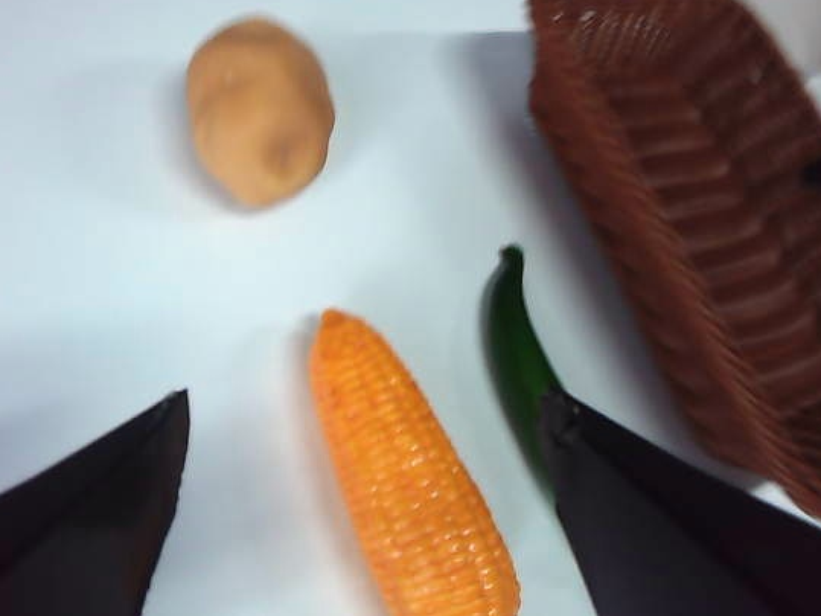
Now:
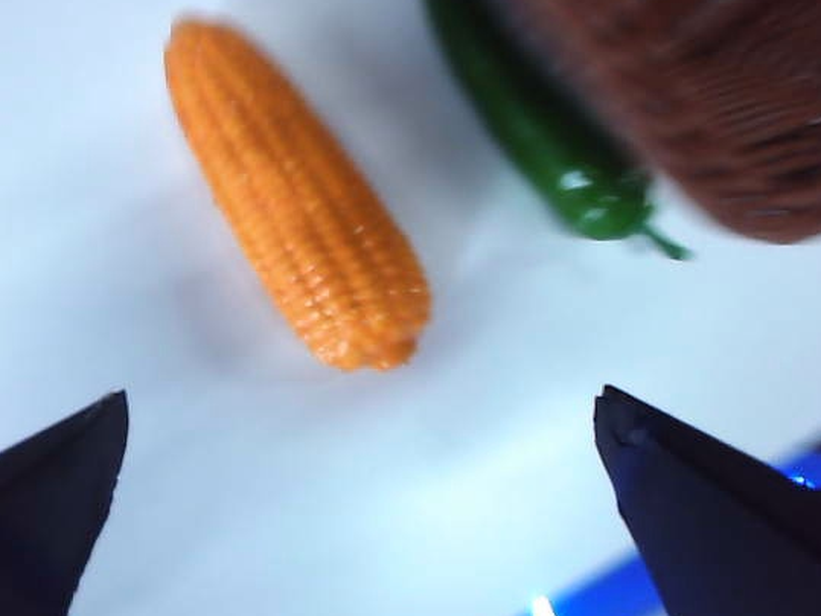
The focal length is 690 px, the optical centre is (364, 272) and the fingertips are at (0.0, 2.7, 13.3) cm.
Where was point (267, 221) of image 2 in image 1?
[411, 502]
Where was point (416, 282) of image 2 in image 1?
[517, 583]
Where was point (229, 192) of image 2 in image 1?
[375, 469]
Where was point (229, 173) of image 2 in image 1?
[377, 453]
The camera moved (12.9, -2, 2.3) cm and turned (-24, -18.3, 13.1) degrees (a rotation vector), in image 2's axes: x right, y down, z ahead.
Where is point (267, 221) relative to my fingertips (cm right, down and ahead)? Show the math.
Match in image 1: (411, 502)
Lens distortion: small
Without the rotation = (411, 502) rotated by (24, 18.3, -13.1) degrees = (660, 167)
Disparity in x = 660 − 267 = 393 px
Pixels from centre = 660 − 364 = 296 px
Depth = (focal length × move right − pixels from centre × move ahead) ÷ disparity = (690 × 12.9 − 296 × 2.3) ÷ 393 = (8901 − 680.8) ÷ 393 = 8220.2 ÷ 393 = 20.9 cm
Right of the camera = (x − centre x) × depth ÷ focal length = (267 − 364) × 20.9 ÷ 690 = -2.9 cm
Down from the camera = (y − centre y) × depth ÷ focal length = (221 − 272) × 20.9 ÷ 690 = -1.5 cm
From the fingertips = (right, down, depth) − fingertips = (-2.9, -1.5, 20.9) − (0.0, 2.7, 13.3) = (-2.9, -4.2, 7.6) cm
Is that point where the fingertips would close? no
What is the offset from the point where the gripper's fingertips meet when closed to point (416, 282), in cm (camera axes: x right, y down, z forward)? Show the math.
Match in image 1: (517, 583)
Lens distortion: small
Without the rotation = (517, 583) rotated by (24, 18.3, -13.1) degrees = (791, 225)
Disparity in x = 791 − 416 = 375 px
Pixels from centre = 791 − 364 = 427 px
Depth = (focal length × move right − pixels from centre × move ahead) ÷ disparity = (690 × 12.9 − 427 × 2.3) ÷ 375 = (8901 − 982.1) ÷ 375 = 7918.9 ÷ 375 = 21.1 cm
Right of the camera = (x − centre x) × depth ÷ focal length = (416 − 364) × 21.1 ÷ 690 = 1.6 cm
Down from the camera = (y − centre y) × depth ÷ focal length = (282 − 272) × 21.1 ÷ 690 = 0.3 cm
From the fingertips = (right, down, depth) − fingertips = (1.6, 0.3, 21.1) − (0.0, 2.7, 13.3) = (1.6, -2.4, 7.8) cm
Is that point where the fingertips would close? no
